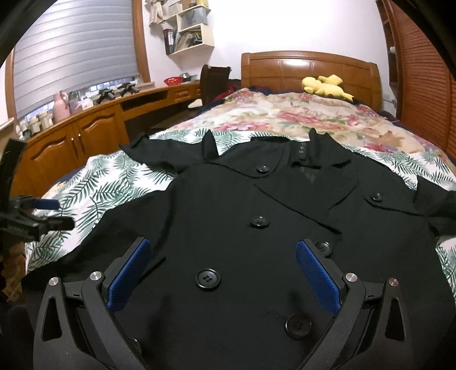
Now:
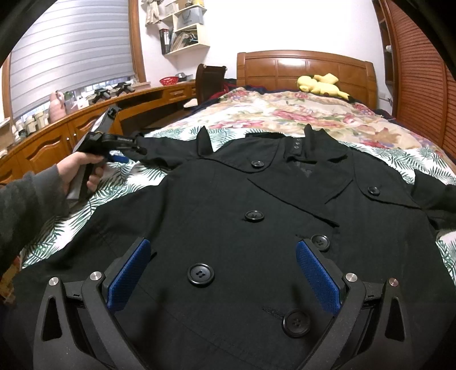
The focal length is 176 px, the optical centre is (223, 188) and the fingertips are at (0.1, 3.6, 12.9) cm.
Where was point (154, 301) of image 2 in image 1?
[163, 304]
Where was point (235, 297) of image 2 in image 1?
[240, 301]
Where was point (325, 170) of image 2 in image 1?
[329, 175]
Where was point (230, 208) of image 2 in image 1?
[236, 214]
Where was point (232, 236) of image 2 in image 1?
[238, 242]
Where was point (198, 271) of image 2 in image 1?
[205, 276]
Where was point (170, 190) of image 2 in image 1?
[177, 195]
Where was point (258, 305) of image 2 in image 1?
[262, 308]
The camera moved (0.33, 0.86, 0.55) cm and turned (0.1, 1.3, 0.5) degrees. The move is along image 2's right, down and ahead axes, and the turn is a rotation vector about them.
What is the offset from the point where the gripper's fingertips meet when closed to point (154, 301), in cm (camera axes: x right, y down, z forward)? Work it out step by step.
Same point in image 1: (163, 304)
Lens distortion: too large to triangulate
Estimated depth: about 11.5 cm
Right of the camera: about -5.6 cm
Down from the camera: about 9.3 cm
From the fingertips = (right, down, depth) - fingertips = (-5.6, 9.3, 11.5) - (0.1, 3.6, 12.9) = (-5.7, 5.7, -1.4) cm
Would closing now pinch that exact spot? no
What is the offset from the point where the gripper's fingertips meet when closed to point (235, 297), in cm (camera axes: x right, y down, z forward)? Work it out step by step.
Same point in image 1: (240, 301)
Lens distortion: too large to triangulate
Estimated depth: about 12.1 cm
Right of the camera: about 1.0 cm
Down from the camera: about 8.8 cm
From the fingertips = (right, down, depth) - fingertips = (1.0, 8.8, 12.1) - (0.1, 3.6, 12.9) = (0.9, 5.2, -0.8) cm
Would closing now pinch that exact spot? no
